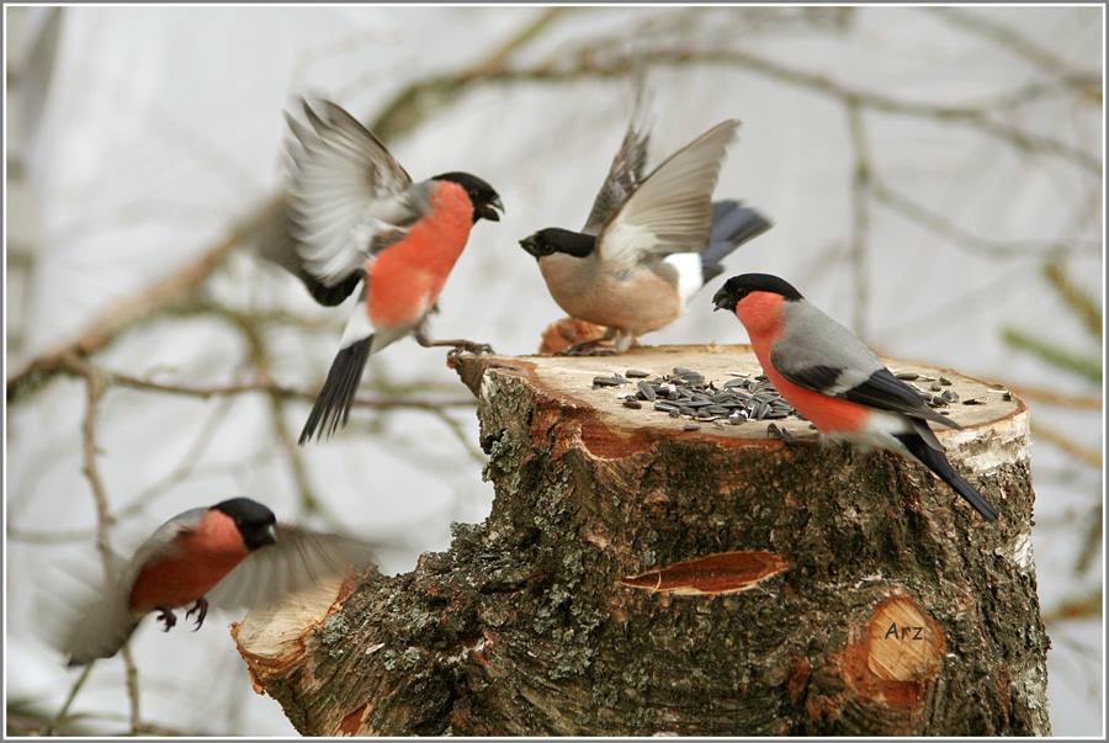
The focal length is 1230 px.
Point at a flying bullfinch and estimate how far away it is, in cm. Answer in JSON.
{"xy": [372, 242], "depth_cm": 53.1}
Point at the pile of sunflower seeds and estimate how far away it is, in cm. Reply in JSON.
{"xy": [741, 396], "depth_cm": 53.7}
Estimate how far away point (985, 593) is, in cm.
48.2
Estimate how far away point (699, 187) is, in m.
0.604
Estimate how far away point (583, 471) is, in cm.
48.4
